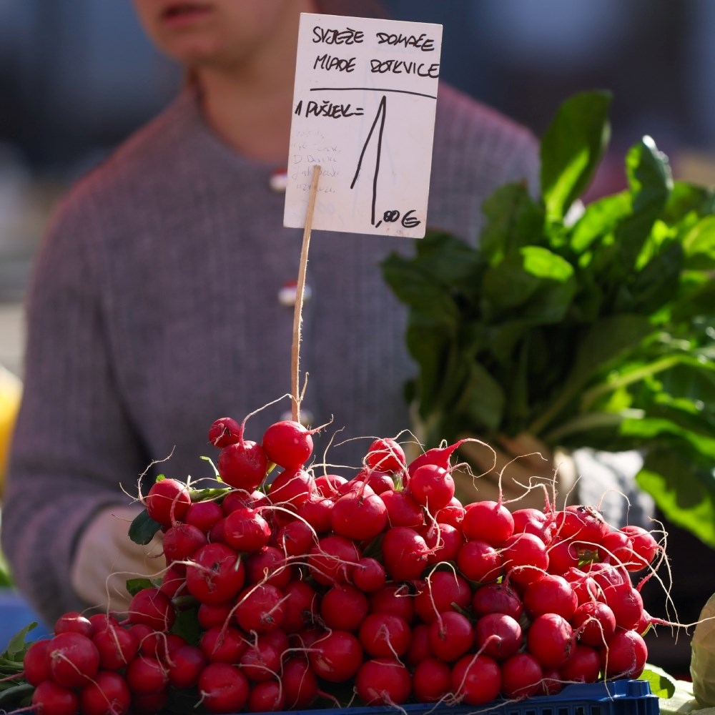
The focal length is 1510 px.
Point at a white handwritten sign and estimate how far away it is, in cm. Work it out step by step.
Location: (362, 124)
Edge pixels: (358, 232), (369, 19)
Size in the image = √((369 − 358)² + (232 − 19)²) = 213 px
True size ≈ 13.7 cm
Distance from the camera = focal length × true size / size in the image = 1510 × 13.7 / 213 = 97.1 cm
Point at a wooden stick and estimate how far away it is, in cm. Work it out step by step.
Location: (299, 299)
Edge pixels: (292, 419), (316, 164)
Size in the image = √((316 − 292)² + (419 − 164)²) = 256 px
True size ≈ 16.1 cm
Distance from the camera = focal length × true size / size in the image = 1510 × 16.1 / 256 = 95.0 cm
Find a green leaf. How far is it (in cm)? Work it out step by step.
Location: (573, 150)
Edge pixels: (550, 219), (593, 91)
Size in the image = √((593 − 550)² + (219 − 91)²) = 135 px
True size ≈ 11.5 cm
Distance from the camera = focal length × true size / size in the image = 1510 × 11.5 / 135 = 128.6 cm
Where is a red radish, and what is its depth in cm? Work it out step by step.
Location: (215, 574)
Edge pixels: (199, 600), (231, 548)
Size in the image = √((231 − 199)² + (600 − 548)²) = 61 px
True size ≈ 3.5 cm
Distance from the camera = focal length × true size / size in the image = 1510 × 3.5 / 61 = 86.6 cm
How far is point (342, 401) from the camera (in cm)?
146.8
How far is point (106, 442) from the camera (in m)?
1.49
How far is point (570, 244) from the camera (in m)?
1.27
